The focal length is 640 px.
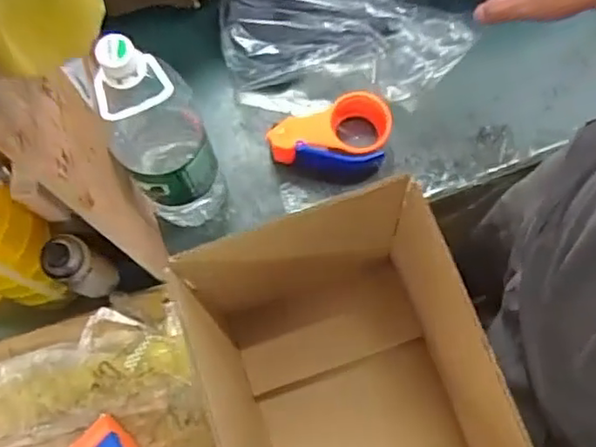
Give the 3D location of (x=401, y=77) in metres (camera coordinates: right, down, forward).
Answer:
(0.135, -0.188, 0.851)

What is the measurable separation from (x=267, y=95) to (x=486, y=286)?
0.397 m

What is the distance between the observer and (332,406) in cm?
86.6

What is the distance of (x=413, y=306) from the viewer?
2.925ft

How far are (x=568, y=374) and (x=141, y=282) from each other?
0.508 metres

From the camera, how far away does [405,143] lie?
34.27 inches

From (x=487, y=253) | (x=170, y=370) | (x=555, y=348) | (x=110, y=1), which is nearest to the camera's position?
(x=555, y=348)

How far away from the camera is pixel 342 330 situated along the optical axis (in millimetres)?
884

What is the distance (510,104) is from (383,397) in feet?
1.445

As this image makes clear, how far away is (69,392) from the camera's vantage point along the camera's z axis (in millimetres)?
682

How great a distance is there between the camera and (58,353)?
69.3cm

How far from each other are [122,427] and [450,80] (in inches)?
23.99

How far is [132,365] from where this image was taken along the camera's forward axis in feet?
2.271

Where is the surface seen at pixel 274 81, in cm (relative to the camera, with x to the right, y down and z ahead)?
(-3.1, -18.7, 87.3)

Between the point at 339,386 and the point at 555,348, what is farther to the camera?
the point at 339,386

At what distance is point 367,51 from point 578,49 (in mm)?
294

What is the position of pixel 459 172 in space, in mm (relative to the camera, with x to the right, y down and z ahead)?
(216, -66, 859)

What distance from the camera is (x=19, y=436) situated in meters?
0.675

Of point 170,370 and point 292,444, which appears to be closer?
point 170,370

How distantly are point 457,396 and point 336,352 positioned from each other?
6.91 inches

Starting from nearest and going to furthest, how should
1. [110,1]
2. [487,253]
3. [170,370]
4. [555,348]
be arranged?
[555,348]
[170,370]
[487,253]
[110,1]

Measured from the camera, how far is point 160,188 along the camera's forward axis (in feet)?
2.406
